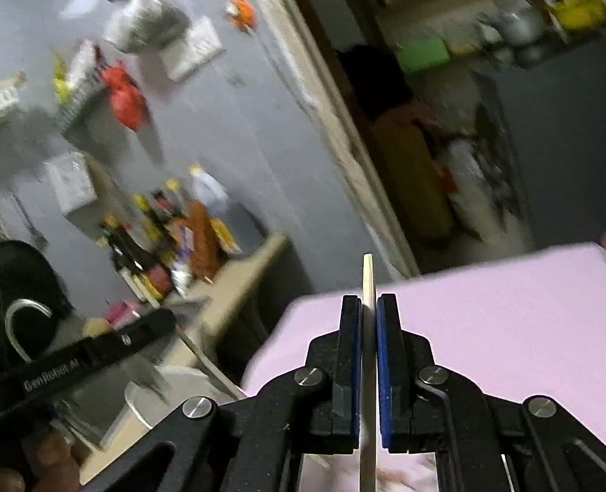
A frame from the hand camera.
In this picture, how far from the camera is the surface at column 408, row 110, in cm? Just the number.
156.9
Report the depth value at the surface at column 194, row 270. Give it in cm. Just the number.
87.1
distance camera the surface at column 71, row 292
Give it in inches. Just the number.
34.2
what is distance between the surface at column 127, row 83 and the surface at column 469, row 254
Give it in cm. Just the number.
159.6
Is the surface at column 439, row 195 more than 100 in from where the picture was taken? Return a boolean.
False
